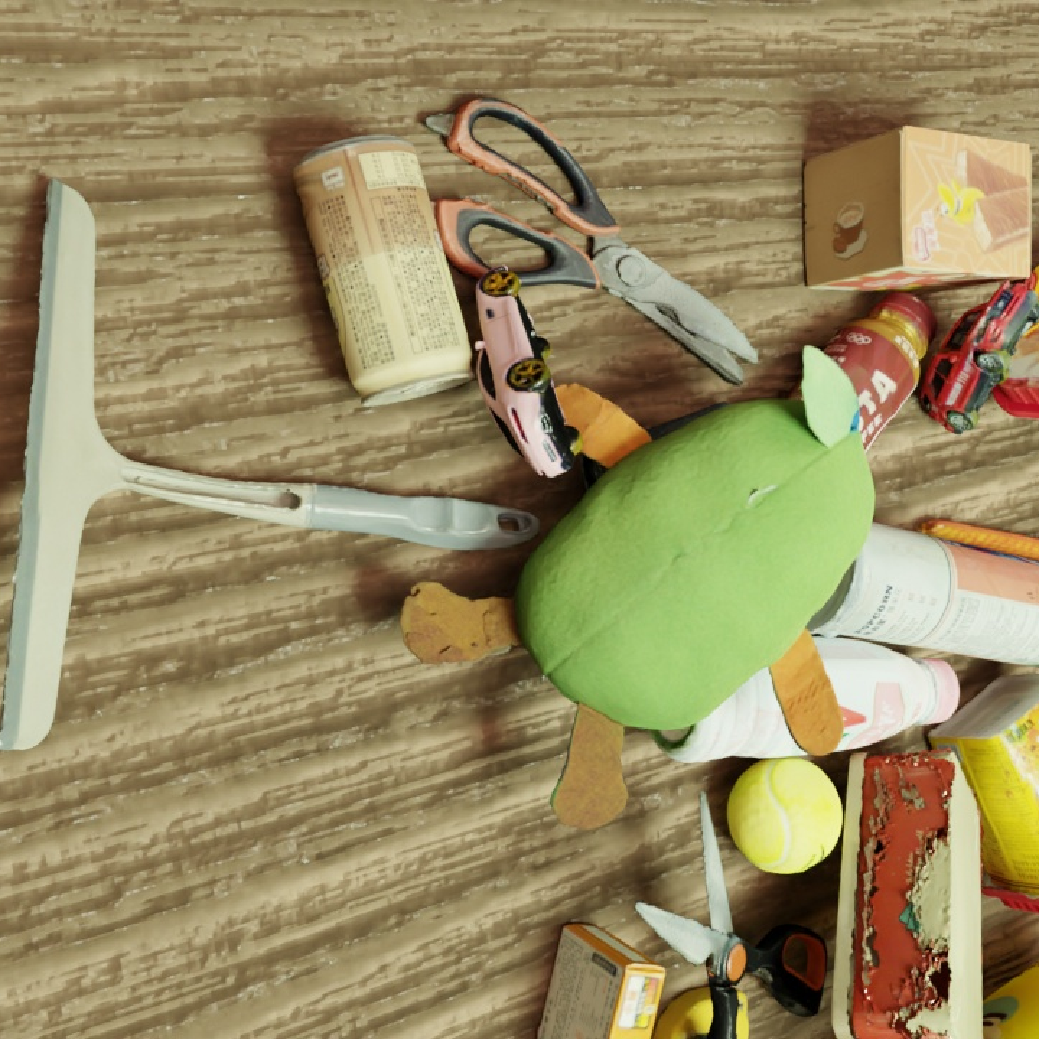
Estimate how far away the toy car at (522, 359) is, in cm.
63.8
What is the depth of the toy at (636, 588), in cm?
65.1
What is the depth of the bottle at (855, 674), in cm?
75.9
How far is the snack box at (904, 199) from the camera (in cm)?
76.7
